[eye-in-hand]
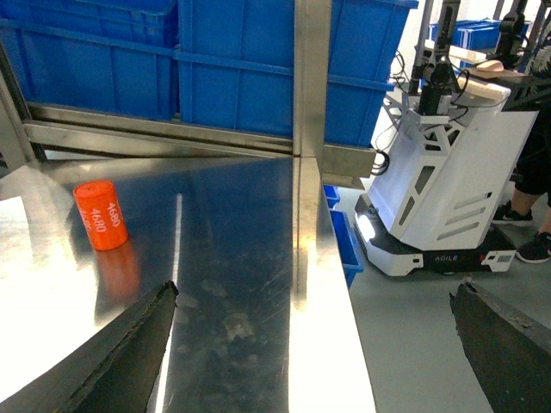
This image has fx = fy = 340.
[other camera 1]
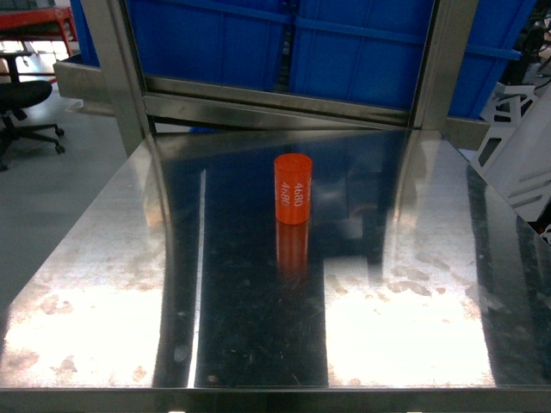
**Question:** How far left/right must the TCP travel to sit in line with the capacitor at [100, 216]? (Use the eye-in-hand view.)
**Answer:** 242 millimetres left

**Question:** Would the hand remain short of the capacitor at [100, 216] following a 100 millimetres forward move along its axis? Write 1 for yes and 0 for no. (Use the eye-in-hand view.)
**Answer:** 1

